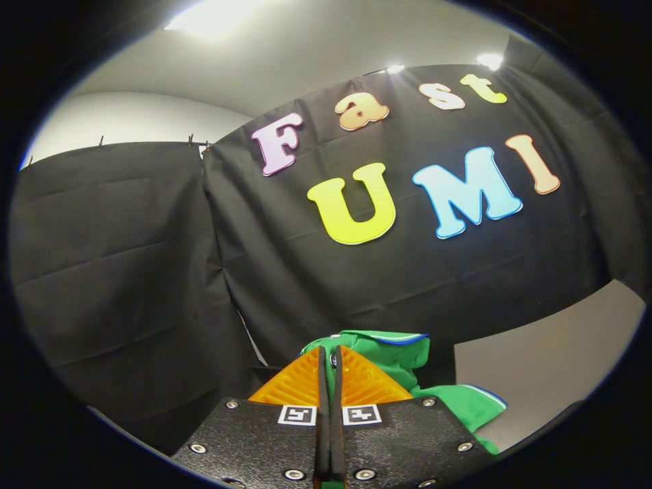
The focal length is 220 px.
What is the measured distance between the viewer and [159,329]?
0.592m

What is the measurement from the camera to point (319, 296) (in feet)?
2.779

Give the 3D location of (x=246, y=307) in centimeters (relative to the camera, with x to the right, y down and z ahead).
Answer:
(-33.5, 29.8, 85.9)

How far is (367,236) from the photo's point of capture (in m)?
0.812

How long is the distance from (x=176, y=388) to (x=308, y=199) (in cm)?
102.8

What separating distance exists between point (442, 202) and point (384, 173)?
10.10 inches

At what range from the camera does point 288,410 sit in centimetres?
6.3

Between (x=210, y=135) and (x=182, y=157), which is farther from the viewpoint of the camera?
(x=210, y=135)

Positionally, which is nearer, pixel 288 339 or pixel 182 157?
pixel 288 339

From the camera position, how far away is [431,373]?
68.8cm

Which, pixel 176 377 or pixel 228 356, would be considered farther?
pixel 228 356

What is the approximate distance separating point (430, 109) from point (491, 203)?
1.716 ft

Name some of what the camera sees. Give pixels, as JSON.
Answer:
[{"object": "black cloth wall", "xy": [118, 272]}, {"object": "green garment", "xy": [400, 363]}]

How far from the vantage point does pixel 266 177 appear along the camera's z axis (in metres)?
0.940

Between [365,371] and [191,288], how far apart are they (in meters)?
0.880

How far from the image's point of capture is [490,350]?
0.805 ft

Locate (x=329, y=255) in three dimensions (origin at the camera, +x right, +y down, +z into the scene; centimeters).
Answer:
(1.1, 4.9, 84.4)

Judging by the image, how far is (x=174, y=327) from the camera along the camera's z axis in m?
0.641
